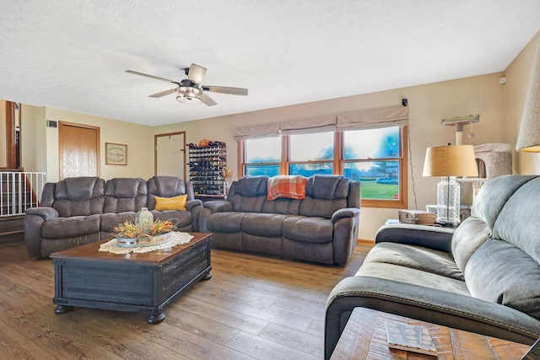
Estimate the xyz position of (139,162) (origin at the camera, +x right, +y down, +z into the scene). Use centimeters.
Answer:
(-323, -44, 609)

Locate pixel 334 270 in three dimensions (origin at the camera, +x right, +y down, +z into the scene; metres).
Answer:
(0.75, 1.04, 2.84)

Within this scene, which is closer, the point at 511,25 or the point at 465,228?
the point at 465,228

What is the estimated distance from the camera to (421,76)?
326 centimetres

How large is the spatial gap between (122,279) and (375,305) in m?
1.83

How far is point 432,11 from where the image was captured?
1963 millimetres

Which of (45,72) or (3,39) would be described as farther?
(45,72)

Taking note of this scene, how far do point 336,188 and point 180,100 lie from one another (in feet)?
7.93

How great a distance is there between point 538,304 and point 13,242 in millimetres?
6120

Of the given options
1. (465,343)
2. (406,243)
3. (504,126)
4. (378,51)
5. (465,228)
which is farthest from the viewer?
(504,126)

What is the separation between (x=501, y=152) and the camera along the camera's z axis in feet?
8.90

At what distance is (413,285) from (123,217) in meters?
3.96

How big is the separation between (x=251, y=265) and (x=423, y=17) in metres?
2.99

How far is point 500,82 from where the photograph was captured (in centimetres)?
308

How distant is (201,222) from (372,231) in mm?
2713

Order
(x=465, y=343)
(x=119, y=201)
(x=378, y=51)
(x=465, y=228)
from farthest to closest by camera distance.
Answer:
(x=119, y=201)
(x=378, y=51)
(x=465, y=228)
(x=465, y=343)

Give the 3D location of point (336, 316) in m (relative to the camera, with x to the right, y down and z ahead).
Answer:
(0.26, 0.54, 0.98)

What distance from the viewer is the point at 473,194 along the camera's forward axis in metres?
2.94

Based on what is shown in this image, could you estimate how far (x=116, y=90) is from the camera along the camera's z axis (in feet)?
12.2

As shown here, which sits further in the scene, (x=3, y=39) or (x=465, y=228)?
(x=3, y=39)

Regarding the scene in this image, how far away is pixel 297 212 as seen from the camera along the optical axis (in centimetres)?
369

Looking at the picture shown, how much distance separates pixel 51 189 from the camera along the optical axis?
12.6 feet

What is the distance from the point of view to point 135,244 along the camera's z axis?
2145 millimetres
